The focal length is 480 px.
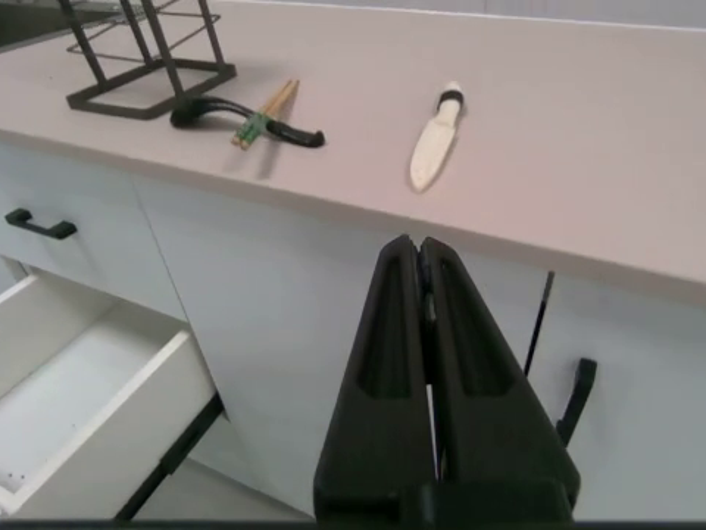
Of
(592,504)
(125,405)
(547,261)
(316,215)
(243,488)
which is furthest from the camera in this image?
(243,488)

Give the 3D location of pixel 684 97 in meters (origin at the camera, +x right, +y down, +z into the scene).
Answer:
(0.349, -0.177, 0.480)

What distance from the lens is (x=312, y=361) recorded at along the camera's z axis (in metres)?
0.53

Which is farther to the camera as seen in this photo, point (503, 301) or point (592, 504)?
point (592, 504)

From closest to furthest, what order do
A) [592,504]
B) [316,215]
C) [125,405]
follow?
1. [316,215]
2. [592,504]
3. [125,405]

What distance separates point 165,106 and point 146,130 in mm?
43

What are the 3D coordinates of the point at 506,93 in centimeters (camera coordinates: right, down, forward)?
(16.6, -18.6, 51.0)

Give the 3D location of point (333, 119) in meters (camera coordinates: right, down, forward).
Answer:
(-0.020, -0.144, 0.477)

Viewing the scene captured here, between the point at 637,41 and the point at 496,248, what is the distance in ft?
1.81

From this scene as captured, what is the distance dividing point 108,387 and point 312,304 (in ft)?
1.58

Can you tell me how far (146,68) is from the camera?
0.62 meters

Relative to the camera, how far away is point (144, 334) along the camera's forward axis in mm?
833

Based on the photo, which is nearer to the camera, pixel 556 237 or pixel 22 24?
pixel 556 237

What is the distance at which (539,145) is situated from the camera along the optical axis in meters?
0.41

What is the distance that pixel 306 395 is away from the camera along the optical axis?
580 millimetres

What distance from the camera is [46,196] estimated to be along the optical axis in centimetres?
57.7

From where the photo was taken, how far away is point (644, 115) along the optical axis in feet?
1.47

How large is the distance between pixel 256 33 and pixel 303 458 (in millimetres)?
661

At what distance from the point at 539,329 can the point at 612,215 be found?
0.10 metres

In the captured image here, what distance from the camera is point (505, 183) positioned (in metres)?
0.36

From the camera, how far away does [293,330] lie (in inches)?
19.93

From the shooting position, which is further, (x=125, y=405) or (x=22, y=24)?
(x=22, y=24)

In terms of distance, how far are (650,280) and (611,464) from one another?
0.699ft
